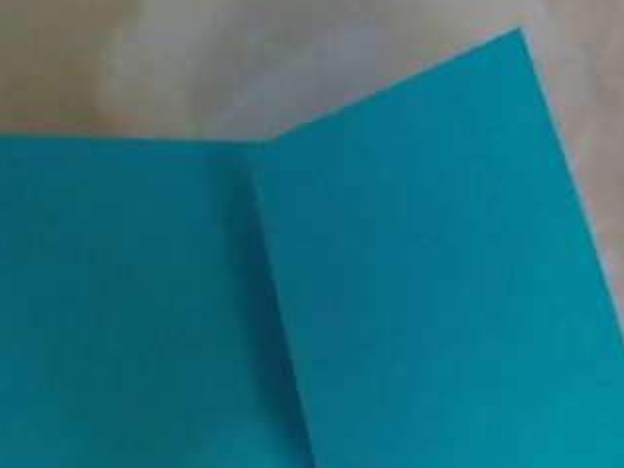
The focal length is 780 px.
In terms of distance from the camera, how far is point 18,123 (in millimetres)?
80

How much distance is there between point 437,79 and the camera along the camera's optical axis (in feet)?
0.326

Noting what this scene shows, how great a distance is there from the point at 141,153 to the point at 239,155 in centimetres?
1.3

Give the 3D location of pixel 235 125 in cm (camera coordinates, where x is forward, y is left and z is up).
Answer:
(9.6, 0.9, 1.3)

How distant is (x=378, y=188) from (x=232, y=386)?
31 millimetres

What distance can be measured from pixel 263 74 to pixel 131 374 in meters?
0.039

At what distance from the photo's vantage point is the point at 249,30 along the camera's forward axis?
3.75 inches

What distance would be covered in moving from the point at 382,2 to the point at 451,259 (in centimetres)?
3.6

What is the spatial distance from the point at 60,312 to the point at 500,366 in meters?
0.057

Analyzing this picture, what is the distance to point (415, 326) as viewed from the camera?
10.2 centimetres

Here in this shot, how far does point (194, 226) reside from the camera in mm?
94

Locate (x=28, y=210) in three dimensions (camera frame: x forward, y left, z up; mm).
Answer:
(82, 27, 2)

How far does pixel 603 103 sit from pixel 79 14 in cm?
10.5

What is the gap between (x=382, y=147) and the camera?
99 millimetres

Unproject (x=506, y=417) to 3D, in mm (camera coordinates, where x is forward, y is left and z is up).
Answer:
(106, -27, -26)

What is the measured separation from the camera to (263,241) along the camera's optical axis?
0.100 meters

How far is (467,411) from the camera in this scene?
105 mm

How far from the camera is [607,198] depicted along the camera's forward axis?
6.29 inches
